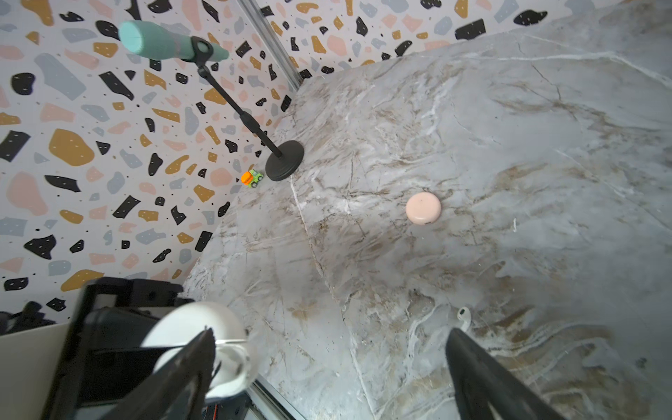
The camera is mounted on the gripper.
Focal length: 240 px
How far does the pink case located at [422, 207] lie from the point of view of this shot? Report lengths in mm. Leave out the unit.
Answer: 349
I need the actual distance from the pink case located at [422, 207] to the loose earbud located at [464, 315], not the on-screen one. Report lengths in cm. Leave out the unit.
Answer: 14.2
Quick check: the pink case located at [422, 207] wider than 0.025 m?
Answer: yes
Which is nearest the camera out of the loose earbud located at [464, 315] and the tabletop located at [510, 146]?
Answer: loose earbud
